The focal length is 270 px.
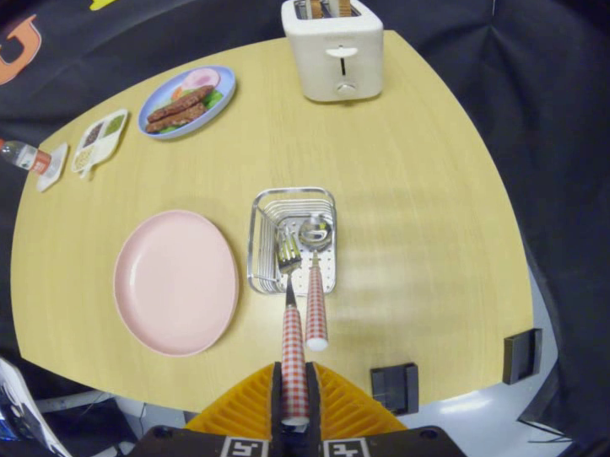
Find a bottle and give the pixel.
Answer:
(25, 155)

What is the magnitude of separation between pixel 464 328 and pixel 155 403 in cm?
47.4

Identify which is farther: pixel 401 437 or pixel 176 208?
pixel 176 208

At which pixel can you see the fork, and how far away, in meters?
(291, 338), 0.133 meters

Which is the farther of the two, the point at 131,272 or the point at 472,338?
the point at 131,272

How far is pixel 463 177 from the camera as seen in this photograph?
0.321 meters

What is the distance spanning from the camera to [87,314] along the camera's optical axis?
0.349m

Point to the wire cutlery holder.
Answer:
(266,228)

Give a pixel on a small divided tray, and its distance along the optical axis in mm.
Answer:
(99, 141), 451 mm

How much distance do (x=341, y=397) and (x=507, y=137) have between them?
1.005 metres

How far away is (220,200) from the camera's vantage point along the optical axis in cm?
36.7

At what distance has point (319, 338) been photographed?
0.147 meters

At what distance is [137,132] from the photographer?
0.450m

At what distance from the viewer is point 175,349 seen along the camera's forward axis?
29.8 centimetres

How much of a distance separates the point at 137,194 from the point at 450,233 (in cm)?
48.0

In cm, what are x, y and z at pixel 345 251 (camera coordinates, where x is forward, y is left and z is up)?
(31.6, -4.8, -3.1)

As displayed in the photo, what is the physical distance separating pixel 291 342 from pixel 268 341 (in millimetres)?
195

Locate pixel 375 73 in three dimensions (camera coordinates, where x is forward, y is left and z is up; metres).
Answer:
(0.316, -0.099, 0.255)

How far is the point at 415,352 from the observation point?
0.891 feet

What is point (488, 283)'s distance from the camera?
0.279 meters

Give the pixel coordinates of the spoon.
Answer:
(315,278)

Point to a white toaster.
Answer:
[335, 47]

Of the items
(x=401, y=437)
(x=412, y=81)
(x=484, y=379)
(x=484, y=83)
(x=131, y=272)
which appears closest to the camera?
(x=401, y=437)
